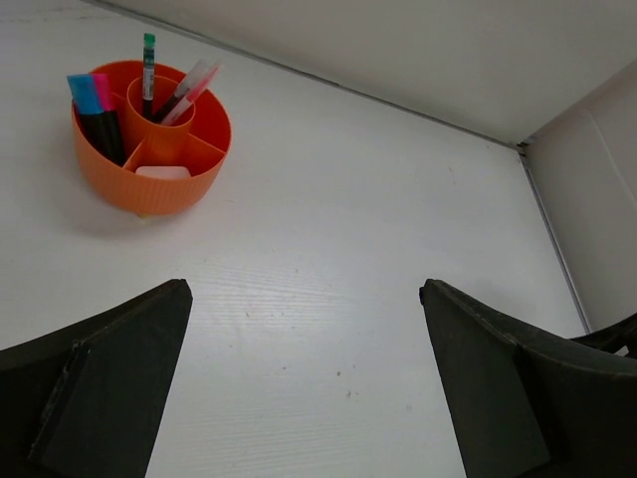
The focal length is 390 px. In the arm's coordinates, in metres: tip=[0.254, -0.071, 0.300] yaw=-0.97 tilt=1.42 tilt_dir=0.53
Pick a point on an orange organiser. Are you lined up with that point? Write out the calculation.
Orange organiser: pixel (195, 143)
Spot straight below the gripper: (178, 393)
Error right in the picture ≈ -0.039 m (as if seen from straight overhead; perspective puts the point's pixel right of the landing spot)
Error up in the picture ≈ 0.226 m
Picture right, in the arm's axes = (cos(yaw), sin(yaw)) = (cos(-0.97), sin(-0.97)) = (0.565, -0.825)
Picture up, in the arm's axes = (-sin(yaw), cos(yaw)) = (0.825, 0.565)
Move = error right × picture right + error up × picture up = -0.039 × (0.565, -0.825) + 0.226 × (0.825, 0.565) = (0.164, 0.160) m
Target = tip + move = (0.254, -0.071) + (0.164, 0.160) = (0.418, 0.089) m
Distance to move = √(0.164² + 0.160²) = 0.229 m
Lined up (within 0.02 m)? 0.229 ≥ 0.02, so no
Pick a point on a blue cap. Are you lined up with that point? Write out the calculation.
Blue cap: pixel (81, 84)
Spot straight below the gripper: (178, 393)
Error right in the picture ≈ -0.143 m
Error up in the picture ≈ 0.228 m
Picture right, in the arm's axes = (cos(yaw), sin(yaw)) = (cos(-0.97), sin(-0.97)) = (0.565, -0.825)
Picture up, in the arm's axes = (-sin(yaw), cos(yaw)) = (0.825, 0.565)
Move = error right × picture right + error up × picture up = -0.143 × (0.565, -0.825) + 0.228 × (0.825, 0.565) = (0.107, 0.247) m
Target = tip + move = (0.254, -0.071) + (0.107, 0.247) = (0.361, 0.176) m
Distance to move = √(0.107² + 0.247²) = 0.269 m
Lined up (within 0.02 m)? 0.269 ≥ 0.02, so no
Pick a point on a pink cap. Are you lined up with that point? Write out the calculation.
Pink cap: pixel (101, 79)
Spot straight below the gripper: (178, 393)
Error right in the picture ≈ -0.132 m
Error up in the picture ≈ 0.244 m
Picture right, in the arm's axes = (cos(yaw), sin(yaw)) = (cos(-0.97), sin(-0.97)) = (0.565, -0.825)
Picture up, in the arm's axes = (-sin(yaw), cos(yaw)) = (0.825, 0.565)
Move = error right × picture right + error up × picture up = -0.132 × (0.565, -0.825) + 0.244 × (0.825, 0.565) = (0.127, 0.247) m
Target = tip + move = (0.254, -0.071) + (0.127, 0.247) = (0.381, 0.176) m
Distance to move = √(0.127² + 0.247²) = 0.278 m
Lined up (within 0.02 m)? 0.278 ≥ 0.02, so no
